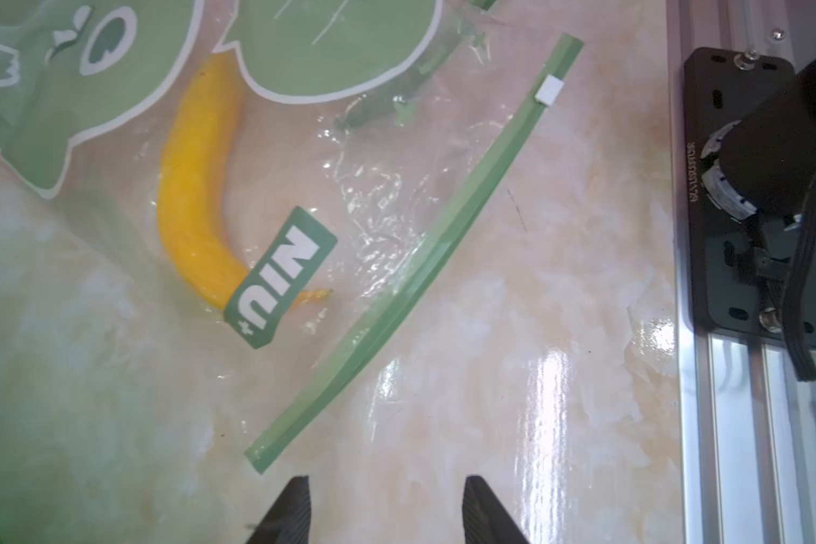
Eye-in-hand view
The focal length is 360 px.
What distance along the pointing axis separates the jaws from the banana at (196, 197)?
a) 14.9 cm
b) 7.1 cm
Answer: a
Tell me which way, left or right, the TCP should go for the banana at (196, 197).
a) left
b) right
Answer: a
To aim at the banana at (196, 197), must I shift up or down in what my camera sees?
a) up
b) down
Answer: a
